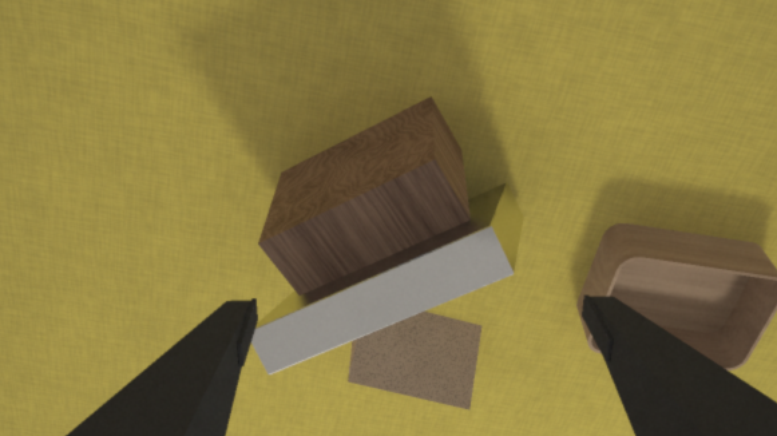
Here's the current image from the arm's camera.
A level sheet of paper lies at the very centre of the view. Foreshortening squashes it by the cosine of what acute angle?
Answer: 32°.
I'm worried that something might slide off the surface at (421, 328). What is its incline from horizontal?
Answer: 55°.
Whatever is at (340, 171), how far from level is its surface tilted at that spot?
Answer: 90°.
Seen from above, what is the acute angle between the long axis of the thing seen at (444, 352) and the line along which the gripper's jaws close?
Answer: 17°.
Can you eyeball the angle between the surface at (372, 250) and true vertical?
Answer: 90°.
